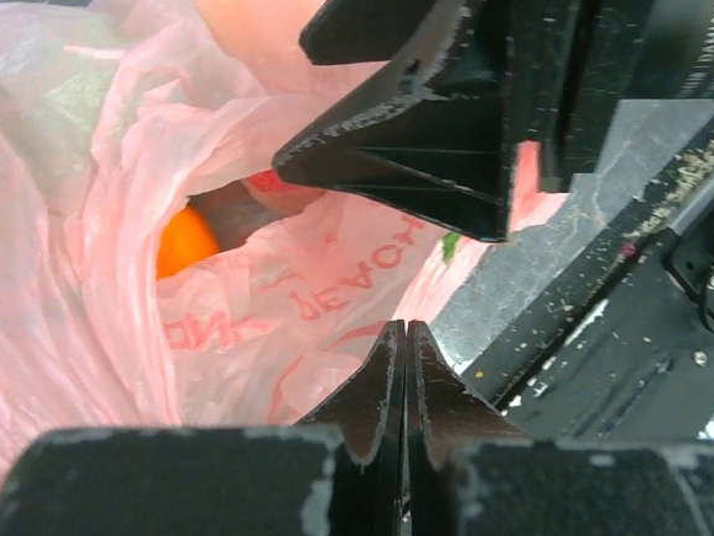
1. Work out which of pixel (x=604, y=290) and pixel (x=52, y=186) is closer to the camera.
pixel (x=52, y=186)
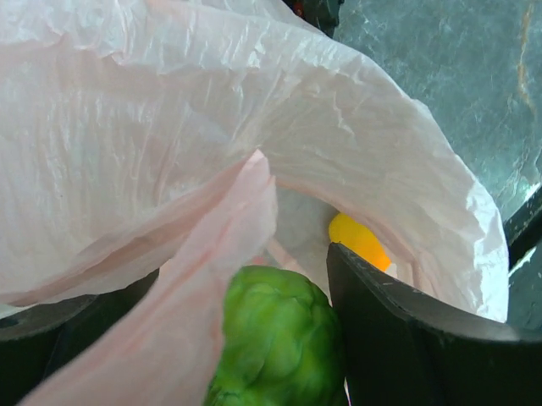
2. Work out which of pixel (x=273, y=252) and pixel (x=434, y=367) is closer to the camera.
pixel (x=434, y=367)
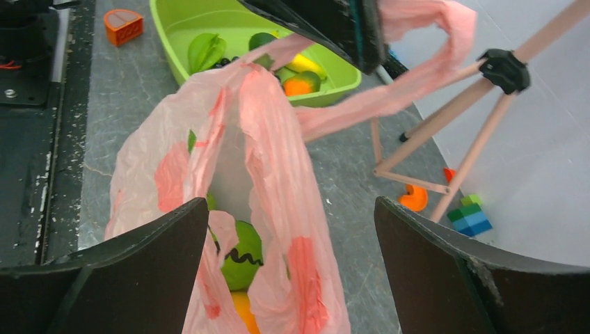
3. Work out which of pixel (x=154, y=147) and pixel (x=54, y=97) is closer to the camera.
pixel (x=154, y=147)
